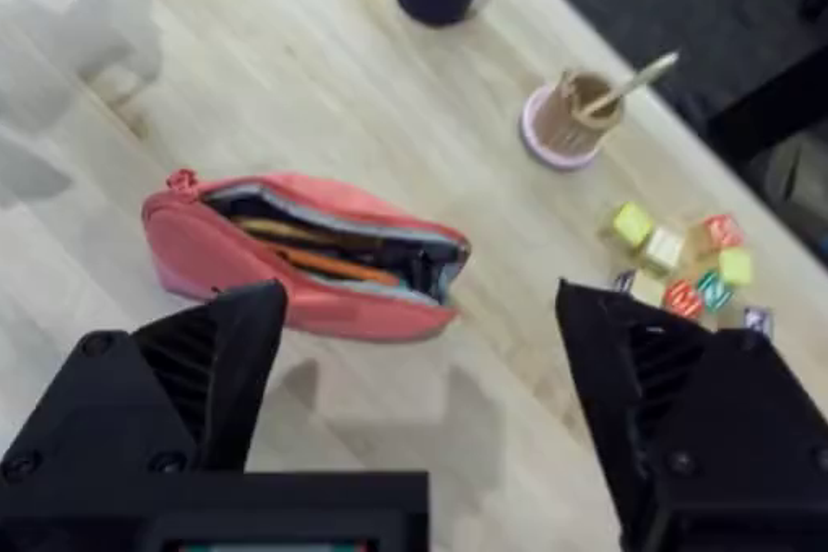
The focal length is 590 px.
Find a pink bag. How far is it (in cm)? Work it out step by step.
Position in the image: (367, 262)
Edges: (144, 211), (446, 287)
Size in pixels = sqrt((446 - 144)^2 + (287 - 211)^2) = 311 px
True size: about 21.4 cm
Distance from the camera = focal length * true size / size in pixels = 590 * 21.4 / 311 = 40.6 cm
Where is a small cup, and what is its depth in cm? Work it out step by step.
Position in the image: (565, 132)
Edges: (541, 157), (598, 74)
Size in pixels = sqrt((598 - 541)^2 + (157 - 74)^2) = 101 px
True size: about 8.3 cm
Distance from the camera = focal length * true size / size in pixels = 590 * 8.3 / 101 = 48.5 cm
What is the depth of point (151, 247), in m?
0.419
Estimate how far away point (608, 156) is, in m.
0.565
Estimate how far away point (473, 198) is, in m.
0.519
